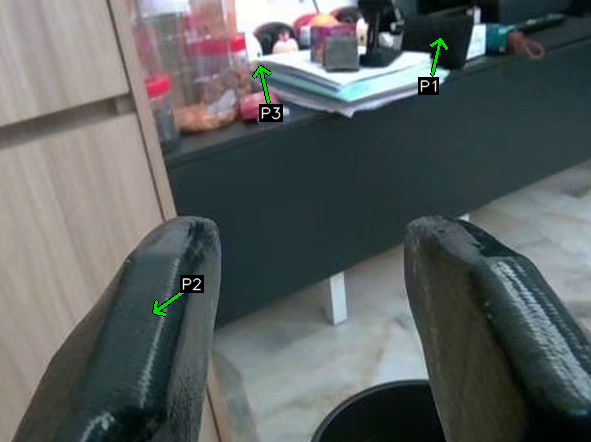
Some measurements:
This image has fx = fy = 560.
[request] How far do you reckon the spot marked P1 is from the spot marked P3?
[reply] 363 millimeters
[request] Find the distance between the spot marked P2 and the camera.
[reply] 66 millimeters
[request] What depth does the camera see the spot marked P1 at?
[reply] 1091 millimeters
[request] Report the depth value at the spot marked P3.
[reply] 1087 millimeters
